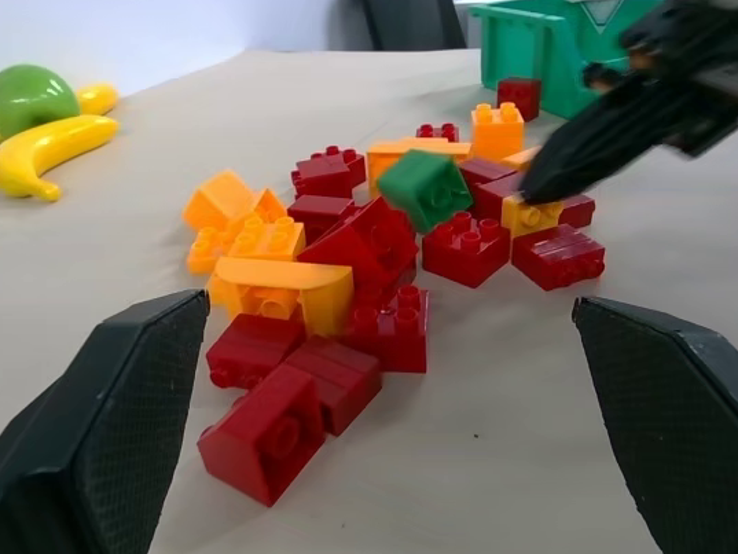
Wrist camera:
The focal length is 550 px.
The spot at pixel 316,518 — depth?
163 mm
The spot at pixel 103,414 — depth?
61 mm
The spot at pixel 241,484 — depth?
167 mm
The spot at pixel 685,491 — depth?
71 mm
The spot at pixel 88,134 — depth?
485 mm
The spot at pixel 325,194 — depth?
326 mm
